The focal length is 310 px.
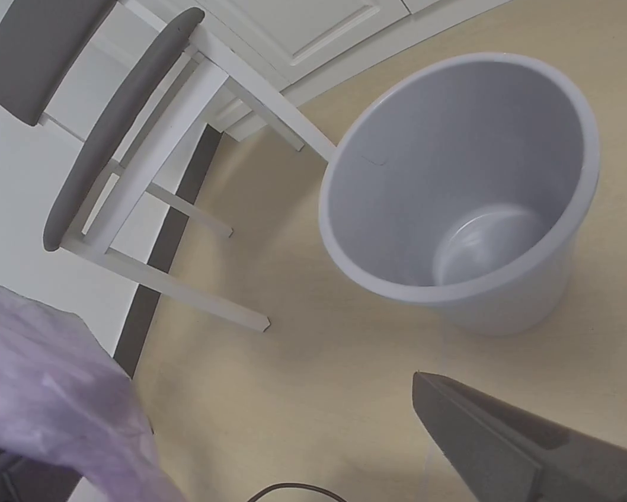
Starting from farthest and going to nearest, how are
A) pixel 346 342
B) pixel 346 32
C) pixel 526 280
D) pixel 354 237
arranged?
pixel 346 32 > pixel 346 342 > pixel 354 237 > pixel 526 280

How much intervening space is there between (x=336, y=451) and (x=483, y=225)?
0.381 meters

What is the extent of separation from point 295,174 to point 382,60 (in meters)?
0.401

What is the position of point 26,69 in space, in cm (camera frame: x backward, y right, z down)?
(-40.9, -60.1, -38.4)

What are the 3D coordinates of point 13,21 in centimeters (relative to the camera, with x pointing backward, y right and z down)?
(-34.5, -61.6, -48.3)

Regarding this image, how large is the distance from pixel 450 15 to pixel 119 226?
829mm

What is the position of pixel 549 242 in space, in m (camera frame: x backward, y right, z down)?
(-0.145, 0.126, -0.002)

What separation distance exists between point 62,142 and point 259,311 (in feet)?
3.073

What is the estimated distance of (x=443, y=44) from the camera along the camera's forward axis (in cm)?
61.3

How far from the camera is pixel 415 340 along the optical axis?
418 mm

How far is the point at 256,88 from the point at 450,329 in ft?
1.317

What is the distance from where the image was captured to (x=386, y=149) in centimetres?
32.6

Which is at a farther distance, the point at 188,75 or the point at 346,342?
the point at 346,342

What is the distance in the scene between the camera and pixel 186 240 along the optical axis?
109.8cm

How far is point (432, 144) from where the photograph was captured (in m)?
0.332

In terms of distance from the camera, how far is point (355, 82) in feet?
2.605

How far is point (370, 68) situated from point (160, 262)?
977mm

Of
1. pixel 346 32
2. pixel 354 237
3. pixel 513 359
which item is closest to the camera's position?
pixel 354 237

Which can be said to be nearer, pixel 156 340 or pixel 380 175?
pixel 380 175

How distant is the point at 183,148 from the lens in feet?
3.940

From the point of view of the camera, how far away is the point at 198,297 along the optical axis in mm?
509

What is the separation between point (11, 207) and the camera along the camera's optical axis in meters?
0.689
